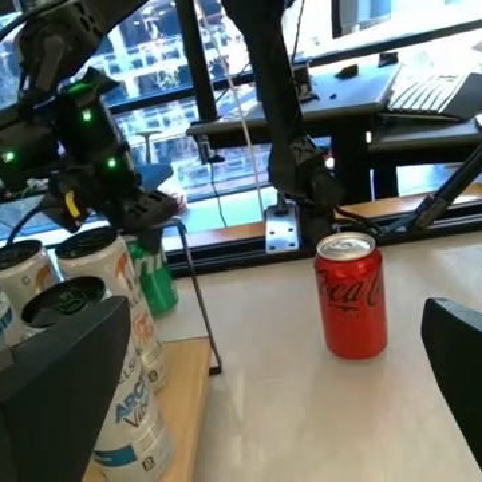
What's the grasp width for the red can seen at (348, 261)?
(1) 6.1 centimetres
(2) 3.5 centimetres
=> (1)
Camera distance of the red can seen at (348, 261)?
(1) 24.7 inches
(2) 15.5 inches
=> (2)
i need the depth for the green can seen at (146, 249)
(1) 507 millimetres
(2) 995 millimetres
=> (1)
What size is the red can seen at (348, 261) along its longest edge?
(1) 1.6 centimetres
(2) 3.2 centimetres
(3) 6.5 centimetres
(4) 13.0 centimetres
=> (4)
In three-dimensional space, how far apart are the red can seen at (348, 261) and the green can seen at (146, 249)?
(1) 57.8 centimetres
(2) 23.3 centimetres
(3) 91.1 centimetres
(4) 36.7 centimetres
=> (2)
